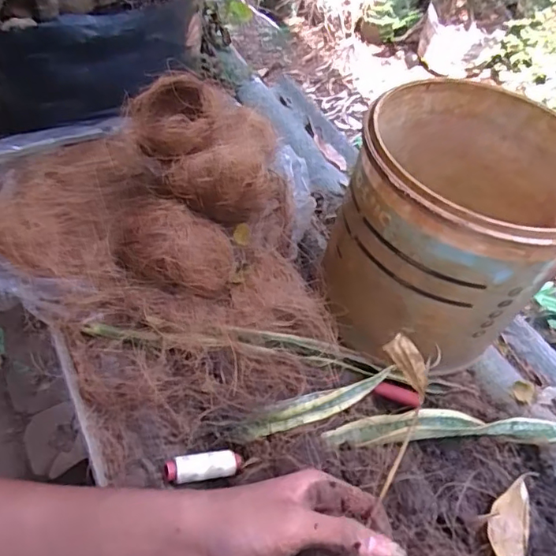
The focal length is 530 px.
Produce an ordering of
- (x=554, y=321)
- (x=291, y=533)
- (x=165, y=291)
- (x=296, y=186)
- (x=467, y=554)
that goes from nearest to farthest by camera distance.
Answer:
(x=291, y=533) → (x=467, y=554) → (x=165, y=291) → (x=296, y=186) → (x=554, y=321)

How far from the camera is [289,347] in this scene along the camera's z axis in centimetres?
46.7

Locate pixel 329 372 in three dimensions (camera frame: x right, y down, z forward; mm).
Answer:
(42, 79, 459)

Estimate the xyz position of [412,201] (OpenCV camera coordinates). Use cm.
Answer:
(8.9, -5.2, 36.1)

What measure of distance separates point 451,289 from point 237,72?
1.687 feet

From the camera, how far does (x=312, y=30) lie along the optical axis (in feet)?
8.019

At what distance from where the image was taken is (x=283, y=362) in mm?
458

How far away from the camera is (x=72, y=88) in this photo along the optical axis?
560mm

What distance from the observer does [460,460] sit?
1.480 ft

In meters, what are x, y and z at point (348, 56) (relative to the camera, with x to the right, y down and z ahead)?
(0.318, -1.006, 2.380)

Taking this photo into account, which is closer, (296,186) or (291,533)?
(291,533)

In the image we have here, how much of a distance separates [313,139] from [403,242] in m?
0.346

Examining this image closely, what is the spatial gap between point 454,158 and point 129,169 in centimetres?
32.9

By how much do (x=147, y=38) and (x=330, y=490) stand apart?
48.6cm

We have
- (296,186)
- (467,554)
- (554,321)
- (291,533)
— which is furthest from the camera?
(554,321)

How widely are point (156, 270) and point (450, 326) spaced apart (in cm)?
24.3

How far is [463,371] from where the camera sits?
0.502 m

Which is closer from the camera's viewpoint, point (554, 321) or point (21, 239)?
point (21, 239)

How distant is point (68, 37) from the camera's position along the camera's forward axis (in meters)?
0.514

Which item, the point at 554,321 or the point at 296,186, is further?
the point at 554,321

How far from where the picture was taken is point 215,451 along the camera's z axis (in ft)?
1.397

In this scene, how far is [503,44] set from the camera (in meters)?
2.094

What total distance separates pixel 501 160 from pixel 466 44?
2119 millimetres
